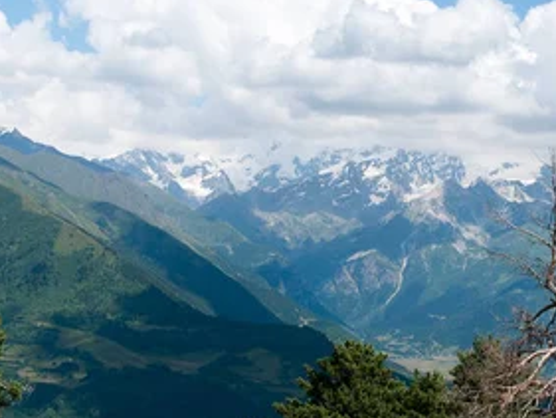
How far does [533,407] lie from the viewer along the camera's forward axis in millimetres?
22361

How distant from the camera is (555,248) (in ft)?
76.8

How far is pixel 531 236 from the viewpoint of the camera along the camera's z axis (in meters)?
23.4

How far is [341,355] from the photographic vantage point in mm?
59064

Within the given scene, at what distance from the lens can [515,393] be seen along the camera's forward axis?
21658 millimetres

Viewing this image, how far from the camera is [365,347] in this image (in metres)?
60.3

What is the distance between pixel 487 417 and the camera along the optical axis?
2152cm

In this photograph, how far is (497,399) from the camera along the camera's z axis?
22.2m
